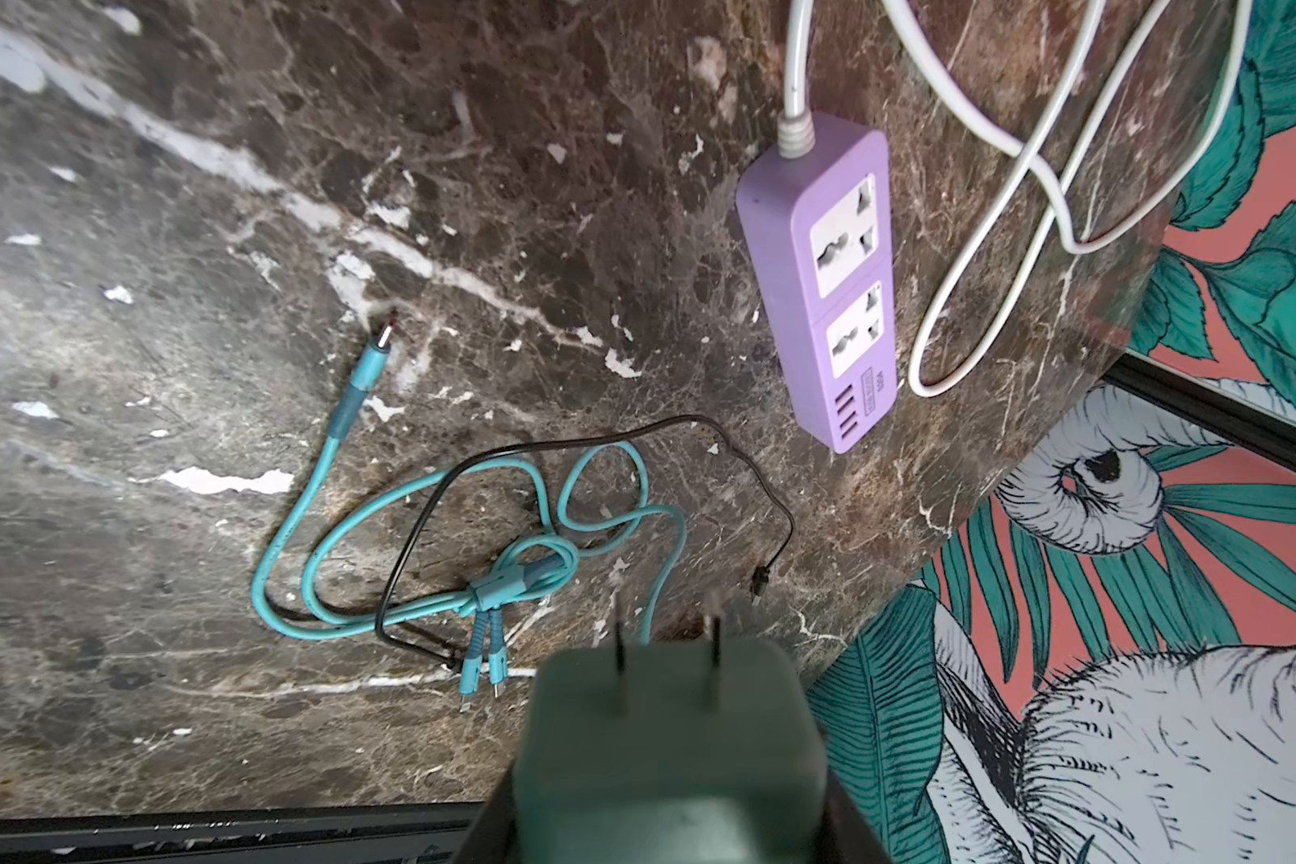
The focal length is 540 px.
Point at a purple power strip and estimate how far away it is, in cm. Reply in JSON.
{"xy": [825, 299], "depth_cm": 22.7}
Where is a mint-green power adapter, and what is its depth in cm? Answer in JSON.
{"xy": [670, 771], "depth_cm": 6.7}
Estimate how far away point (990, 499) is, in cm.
73.4
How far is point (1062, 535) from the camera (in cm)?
68.0
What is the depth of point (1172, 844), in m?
0.530
